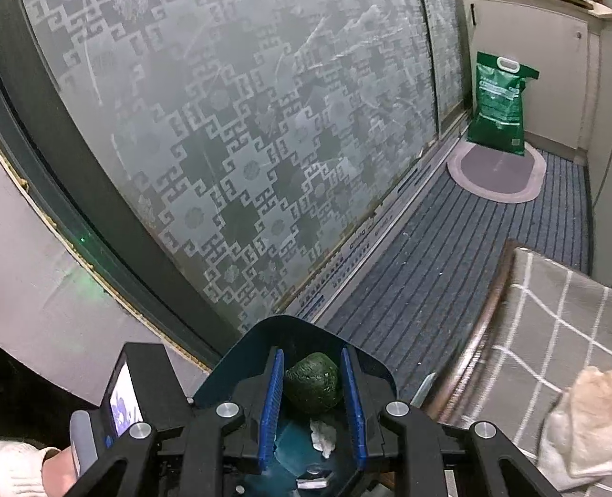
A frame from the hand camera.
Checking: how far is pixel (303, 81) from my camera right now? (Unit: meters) 0.424 meters
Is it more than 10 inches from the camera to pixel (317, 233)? yep
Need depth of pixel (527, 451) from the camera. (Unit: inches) 3.4 inches
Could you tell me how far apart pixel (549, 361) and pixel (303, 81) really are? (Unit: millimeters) 479 millimeters
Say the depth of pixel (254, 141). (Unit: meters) 0.403 meters
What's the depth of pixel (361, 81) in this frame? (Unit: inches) 20.7 inches
